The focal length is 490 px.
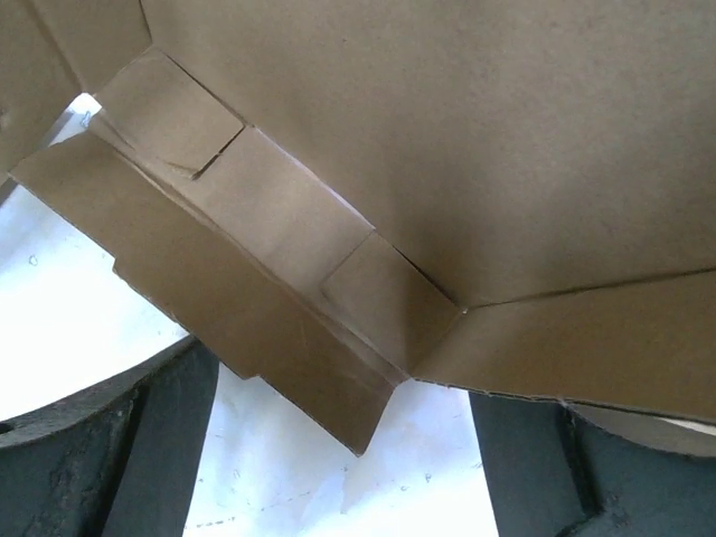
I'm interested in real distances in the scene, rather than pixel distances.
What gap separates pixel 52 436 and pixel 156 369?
36 millimetres

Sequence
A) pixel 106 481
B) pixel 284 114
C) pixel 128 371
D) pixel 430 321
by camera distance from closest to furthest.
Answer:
pixel 106 481, pixel 128 371, pixel 284 114, pixel 430 321

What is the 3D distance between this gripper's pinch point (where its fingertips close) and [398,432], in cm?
3.8

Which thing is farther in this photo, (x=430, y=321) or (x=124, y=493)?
(x=430, y=321)

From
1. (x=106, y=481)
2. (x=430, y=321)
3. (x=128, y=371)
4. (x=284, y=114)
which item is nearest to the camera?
(x=106, y=481)

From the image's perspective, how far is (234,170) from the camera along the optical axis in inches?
5.52

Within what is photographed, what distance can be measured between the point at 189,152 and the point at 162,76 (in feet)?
0.075

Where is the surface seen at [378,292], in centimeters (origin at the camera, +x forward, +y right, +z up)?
(14.6, 0.6, -0.7)

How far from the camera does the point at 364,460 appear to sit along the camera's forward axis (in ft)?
0.514

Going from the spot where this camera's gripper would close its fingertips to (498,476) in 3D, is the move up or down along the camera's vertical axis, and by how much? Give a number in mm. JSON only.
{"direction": "down", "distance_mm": 28}

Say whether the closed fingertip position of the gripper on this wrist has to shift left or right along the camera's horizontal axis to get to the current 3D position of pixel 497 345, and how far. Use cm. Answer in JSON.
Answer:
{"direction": "right", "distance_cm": 3.9}

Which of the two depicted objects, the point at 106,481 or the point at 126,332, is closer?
the point at 106,481

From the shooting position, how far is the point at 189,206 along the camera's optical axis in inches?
5.50

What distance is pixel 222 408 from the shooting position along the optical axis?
0.498 ft

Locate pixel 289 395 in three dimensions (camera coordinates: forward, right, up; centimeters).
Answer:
(13.3, -1.9, -3.5)

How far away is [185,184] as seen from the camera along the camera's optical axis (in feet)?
0.457

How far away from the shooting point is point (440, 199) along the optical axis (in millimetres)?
115

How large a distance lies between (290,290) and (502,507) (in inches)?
3.13

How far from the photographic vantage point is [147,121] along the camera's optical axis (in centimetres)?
13.7

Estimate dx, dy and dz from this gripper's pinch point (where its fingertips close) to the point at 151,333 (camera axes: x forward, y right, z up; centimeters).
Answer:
(0.1, -5.9, 0.1)

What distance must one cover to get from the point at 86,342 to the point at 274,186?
7.6cm

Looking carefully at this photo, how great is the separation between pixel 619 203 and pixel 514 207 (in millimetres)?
22

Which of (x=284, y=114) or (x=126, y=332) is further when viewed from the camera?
(x=126, y=332)

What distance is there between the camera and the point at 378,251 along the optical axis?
0.479ft

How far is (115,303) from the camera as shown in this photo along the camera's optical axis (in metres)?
0.149

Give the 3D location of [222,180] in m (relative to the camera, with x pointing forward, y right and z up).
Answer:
(0.140, -0.039, 0.025)

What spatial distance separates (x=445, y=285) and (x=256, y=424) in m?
0.074
